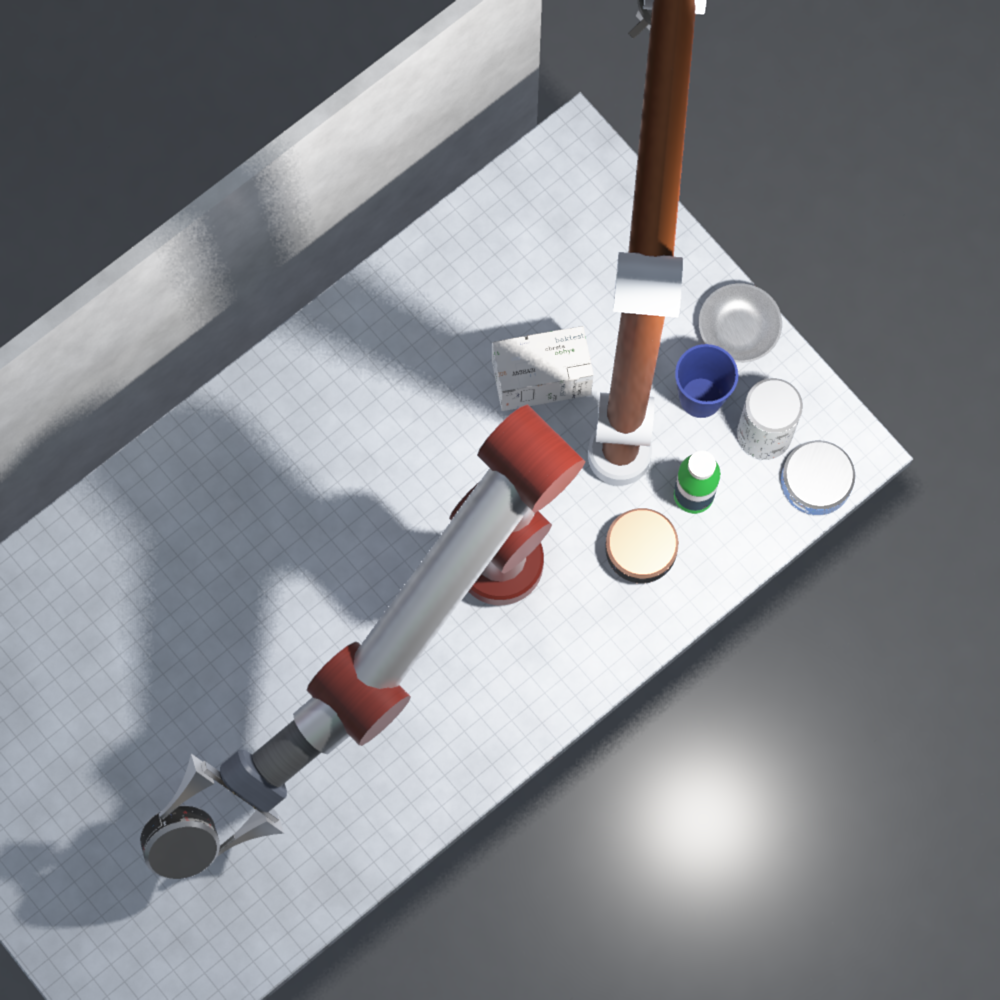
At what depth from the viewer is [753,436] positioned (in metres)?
3.182

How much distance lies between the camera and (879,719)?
3818mm

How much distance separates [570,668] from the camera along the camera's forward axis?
3189 millimetres

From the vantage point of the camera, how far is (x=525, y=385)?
10.488 feet

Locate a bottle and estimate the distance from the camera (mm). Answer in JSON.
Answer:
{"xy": [697, 482], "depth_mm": 3134}

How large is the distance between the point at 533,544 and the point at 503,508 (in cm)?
15.8

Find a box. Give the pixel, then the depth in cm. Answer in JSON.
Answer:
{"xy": [542, 368], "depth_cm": 320.2}

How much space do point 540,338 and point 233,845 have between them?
68.9 cm

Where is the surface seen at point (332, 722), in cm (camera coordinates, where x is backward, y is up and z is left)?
(-297.5, -24.2, 18.2)

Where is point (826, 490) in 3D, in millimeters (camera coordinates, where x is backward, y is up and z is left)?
(-3209, 11, -383)

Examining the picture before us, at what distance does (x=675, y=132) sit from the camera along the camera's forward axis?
105.60 inches

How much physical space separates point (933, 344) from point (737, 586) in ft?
2.909

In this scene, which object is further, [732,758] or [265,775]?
[732,758]

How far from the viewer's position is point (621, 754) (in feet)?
12.482

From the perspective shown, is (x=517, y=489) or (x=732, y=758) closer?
(x=517, y=489)

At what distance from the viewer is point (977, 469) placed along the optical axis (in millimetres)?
3913

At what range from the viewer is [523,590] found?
125.13 inches

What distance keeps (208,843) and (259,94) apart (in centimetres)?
142.0

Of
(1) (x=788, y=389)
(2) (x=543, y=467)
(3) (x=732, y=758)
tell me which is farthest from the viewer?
(3) (x=732, y=758)
